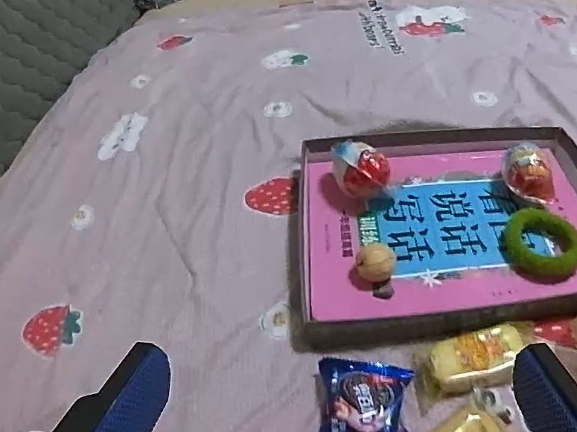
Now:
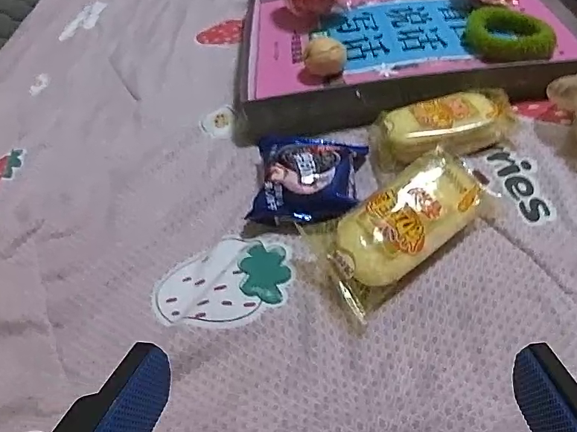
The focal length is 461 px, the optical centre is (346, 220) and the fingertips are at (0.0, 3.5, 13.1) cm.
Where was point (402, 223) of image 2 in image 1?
out of view
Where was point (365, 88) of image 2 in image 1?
[414, 316]
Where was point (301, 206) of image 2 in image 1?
out of view
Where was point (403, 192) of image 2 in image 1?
out of view
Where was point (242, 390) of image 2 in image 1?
out of view
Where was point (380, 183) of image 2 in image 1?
[423, 413]
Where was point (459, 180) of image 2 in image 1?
out of view
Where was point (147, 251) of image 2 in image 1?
out of view
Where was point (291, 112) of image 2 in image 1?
[346, 329]
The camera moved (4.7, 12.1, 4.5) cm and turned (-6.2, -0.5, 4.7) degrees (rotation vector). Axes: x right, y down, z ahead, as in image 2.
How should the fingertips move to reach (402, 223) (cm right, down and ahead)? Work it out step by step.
In image 1: out of view, so can't triangulate
Depth by eye ≈ 21.8 cm
Right of the camera = (x − centre x) × depth ÷ focal length = (402 − 346) × 21.8 ÷ 461 = 2.6 cm
Down from the camera = (y − centre y) × depth ÷ focal length = (223 − 220) × 21.8 ÷ 461 = 0.1 cm
Offset = (right, down, depth) − fingertips = (2.6, 0.1, 21.8) − (0.0, 3.5, 13.1) = (2.6, -3.4, 8.7) cm
Between the fingers? no
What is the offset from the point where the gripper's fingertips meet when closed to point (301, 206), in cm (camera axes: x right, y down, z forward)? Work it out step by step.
In image 1: out of view, so can't triangulate
Depth by eye ≈ 25.0 cm
Right of the camera = (x − centre x) × depth ÷ focal length = (301 − 346) × 25.0 ÷ 461 = -2.4 cm
Down from the camera = (y − centre y) × depth ÷ focal length = (206 − 220) × 25.0 ÷ 461 = -0.8 cm
Offset = (right, down, depth) − fingertips = (-2.4, -0.8, 25.0) − (0.0, 3.5, 13.1) = (-2.4, -4.3, 11.9) cm
Between the fingers? no
